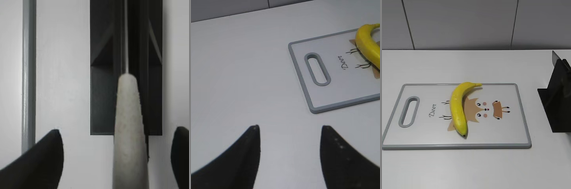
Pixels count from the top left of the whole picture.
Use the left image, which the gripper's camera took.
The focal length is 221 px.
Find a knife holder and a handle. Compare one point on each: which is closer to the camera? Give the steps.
Knife holder: pixel (103, 99), depth: about 23.6 cm
Handle: pixel (130, 157), depth: about 10.1 cm
Depths: 10.1 < 23.6
Answer: handle
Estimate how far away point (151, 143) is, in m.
0.24
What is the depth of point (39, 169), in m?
0.09
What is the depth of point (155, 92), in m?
0.23
